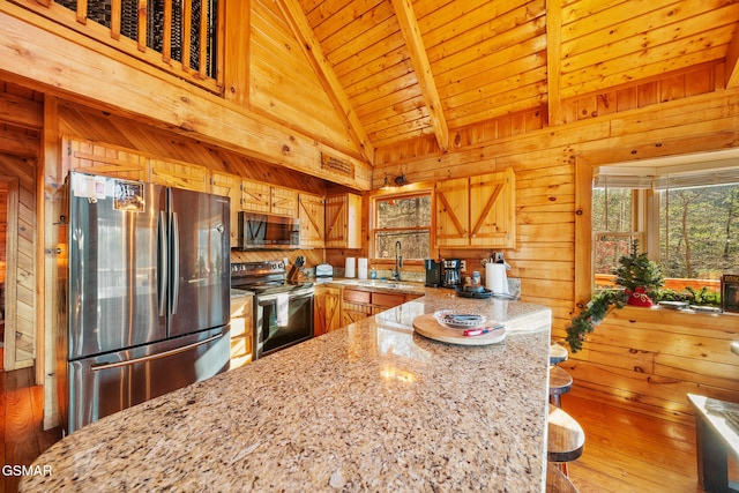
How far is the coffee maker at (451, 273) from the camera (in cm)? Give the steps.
Edges: (451, 258), (451, 287)
True size ≈ 32.0 cm
Size in the image = 287 − 258 = 29 px
Focal length ≈ 270 px
Depth = focal length × true size / size in the image = 270 × 32.0 / 29 = 297.9 cm
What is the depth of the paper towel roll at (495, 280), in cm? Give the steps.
Edges: (497, 263), (497, 294)
True size ≈ 30.0 cm
Size in the image = 294 − 263 = 31 px
Depth = focal length × true size / size in the image = 270 × 30.0 / 31 = 261.3 cm
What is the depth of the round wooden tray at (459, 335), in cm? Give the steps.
Edges: (412, 323), (505, 337)
True size ≈ 39.4 cm
Size in the image = √((505 − 412)² + (337 − 323)²) = 94 px
Depth = focal length × true size / size in the image = 270 × 39.4 / 94 = 113.2 cm
